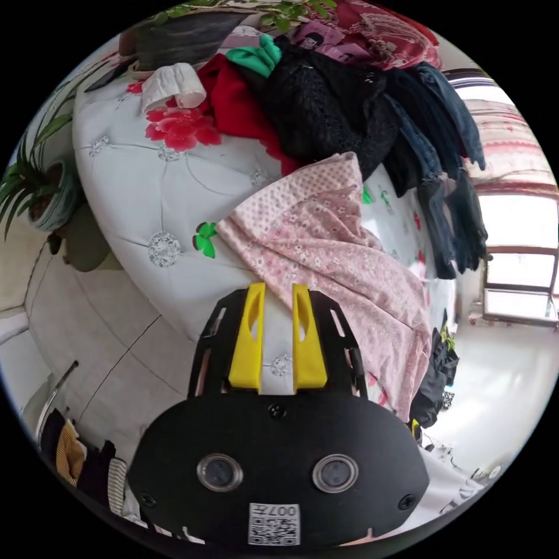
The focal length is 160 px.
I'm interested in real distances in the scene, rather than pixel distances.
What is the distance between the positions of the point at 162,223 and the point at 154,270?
0.047 m

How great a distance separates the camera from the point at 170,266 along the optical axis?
13.7 centimetres

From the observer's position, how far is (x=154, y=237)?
0.128 m

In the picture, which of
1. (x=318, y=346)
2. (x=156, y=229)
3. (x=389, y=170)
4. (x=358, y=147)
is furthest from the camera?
(x=389, y=170)

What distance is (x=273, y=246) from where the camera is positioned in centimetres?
18.2

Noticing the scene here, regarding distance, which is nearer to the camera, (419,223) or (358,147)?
(358,147)

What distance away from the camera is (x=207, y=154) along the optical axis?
14.7 cm

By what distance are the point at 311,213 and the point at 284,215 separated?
0.039m

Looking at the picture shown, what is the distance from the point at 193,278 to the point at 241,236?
0.065 meters

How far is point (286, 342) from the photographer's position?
0.190 meters

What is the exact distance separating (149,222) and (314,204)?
0.197 meters

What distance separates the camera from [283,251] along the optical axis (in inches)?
7.35

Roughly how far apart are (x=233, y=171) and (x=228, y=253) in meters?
0.102

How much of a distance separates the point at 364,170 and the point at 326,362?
11.64 inches

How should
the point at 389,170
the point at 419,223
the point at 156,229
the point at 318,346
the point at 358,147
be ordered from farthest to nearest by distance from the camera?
the point at 419,223, the point at 389,170, the point at 358,147, the point at 156,229, the point at 318,346

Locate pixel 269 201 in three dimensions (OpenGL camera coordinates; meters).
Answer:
(-0.015, 0.096, -0.177)

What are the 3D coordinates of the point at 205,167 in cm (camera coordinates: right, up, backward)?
(-8.8, 13.2, -14.7)

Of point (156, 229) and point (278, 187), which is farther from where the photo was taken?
point (278, 187)

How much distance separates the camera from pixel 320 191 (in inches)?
7.75

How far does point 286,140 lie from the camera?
175 mm

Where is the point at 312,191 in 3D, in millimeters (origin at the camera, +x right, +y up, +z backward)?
(40, 123, -196)

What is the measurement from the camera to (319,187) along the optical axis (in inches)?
7.60

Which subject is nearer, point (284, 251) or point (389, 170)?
point (284, 251)
